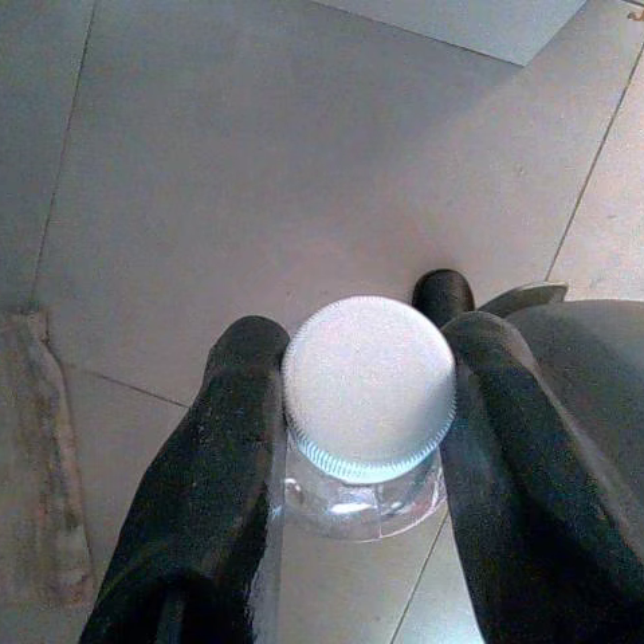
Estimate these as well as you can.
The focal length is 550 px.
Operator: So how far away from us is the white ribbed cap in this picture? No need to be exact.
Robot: The white ribbed cap sits about 0.08 m away.
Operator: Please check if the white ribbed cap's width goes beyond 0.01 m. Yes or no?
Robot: Yes
